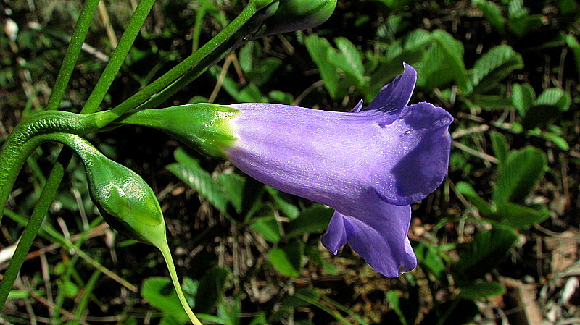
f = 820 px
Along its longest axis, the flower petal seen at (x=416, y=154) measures 0.015 meters.
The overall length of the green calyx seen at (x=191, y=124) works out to 0.016 meters.
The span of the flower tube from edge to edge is 0.030 meters.
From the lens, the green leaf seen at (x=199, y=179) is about 0.191 meters away.
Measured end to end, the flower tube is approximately 0.048 meters.
